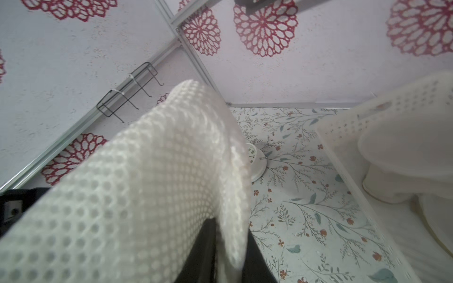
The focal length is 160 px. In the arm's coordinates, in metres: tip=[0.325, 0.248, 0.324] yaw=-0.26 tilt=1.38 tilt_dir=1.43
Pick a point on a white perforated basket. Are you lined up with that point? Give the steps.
White perforated basket: at (406, 225)
Where the gripper would land if it went straight down: (225, 228)
Error right in the picture ≈ 0.174 m
Error up in the picture ≈ 0.080 m
Picture right, in the arm's axes = (cos(yaw), sin(yaw)) = (cos(-0.26), sin(-0.26)) = (0.966, -0.257)
Picture up, in the arm's axes = (-sin(yaw), cos(yaw)) = (0.257, 0.966)
Move = error right * picture right + error up * picture up = 0.174 * (0.966, -0.257) + 0.080 * (0.257, 0.966) = (0.189, 0.033) m
New position = tip + move = (0.325, 0.248) + (0.189, 0.033) = (0.514, 0.281) m
Length of the move = sqrt(0.189^2 + 0.033^2) = 0.192 m
Lined up (within 0.02 m)? 0.192 >= 0.02, so no
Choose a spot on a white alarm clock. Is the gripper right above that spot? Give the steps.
White alarm clock: at (258, 162)
Where the gripper would land if it went straight down: (225, 228)
Error right in the picture ≈ -0.043 m, ignoring height (the point only appears right of the landing spot because of the viewpoint)
Error up in the picture ≈ 0.281 m
Picture right, in the arm's axes = (cos(yaw), sin(yaw)) = (cos(-0.26), sin(-0.26)) = (0.966, -0.257)
Picture up, in the arm's axes = (-sin(yaw), cos(yaw)) = (0.257, 0.966)
Move = error right * picture right + error up * picture up = -0.043 * (0.966, -0.257) + 0.281 * (0.257, 0.966) = (0.031, 0.282) m
New position = tip + move = (0.325, 0.248) + (0.031, 0.282) = (0.356, 0.530) m
Length of the move = sqrt(0.031^2 + 0.282^2) = 0.284 m
Lined up (within 0.02 m)? 0.284 >= 0.02, so no
